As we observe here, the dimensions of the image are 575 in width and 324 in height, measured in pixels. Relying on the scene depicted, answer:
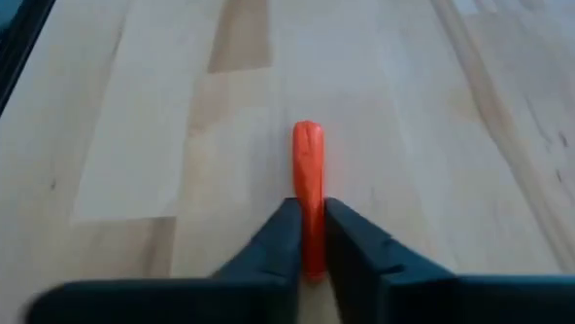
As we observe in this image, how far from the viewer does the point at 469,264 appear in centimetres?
9.4

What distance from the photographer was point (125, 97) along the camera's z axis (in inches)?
5.27

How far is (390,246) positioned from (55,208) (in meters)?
0.115

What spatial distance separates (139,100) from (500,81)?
0.147m

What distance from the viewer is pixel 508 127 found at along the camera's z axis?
113mm

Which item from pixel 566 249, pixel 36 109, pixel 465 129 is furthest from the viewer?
pixel 36 109

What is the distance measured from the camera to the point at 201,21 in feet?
0.498

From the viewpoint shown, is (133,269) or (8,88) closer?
(133,269)

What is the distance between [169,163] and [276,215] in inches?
2.06

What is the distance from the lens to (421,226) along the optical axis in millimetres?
100

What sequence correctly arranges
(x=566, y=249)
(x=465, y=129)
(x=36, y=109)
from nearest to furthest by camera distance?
(x=566, y=249)
(x=465, y=129)
(x=36, y=109)

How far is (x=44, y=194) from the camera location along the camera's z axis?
116mm

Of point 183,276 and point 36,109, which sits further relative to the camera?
point 36,109

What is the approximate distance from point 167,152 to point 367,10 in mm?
110

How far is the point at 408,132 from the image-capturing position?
0.116 m

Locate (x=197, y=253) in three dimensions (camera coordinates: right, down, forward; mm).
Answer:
(-29, 29, 102)

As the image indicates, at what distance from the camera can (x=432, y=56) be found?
0.130 meters

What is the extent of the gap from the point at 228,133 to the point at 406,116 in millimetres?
68

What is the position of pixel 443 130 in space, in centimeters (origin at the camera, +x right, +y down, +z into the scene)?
(5.7, -1.1, 11.5)

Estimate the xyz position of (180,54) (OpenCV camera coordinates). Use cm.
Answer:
(-4.9, -4.9, 14.3)

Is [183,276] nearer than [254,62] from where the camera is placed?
Yes

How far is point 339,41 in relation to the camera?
138 mm
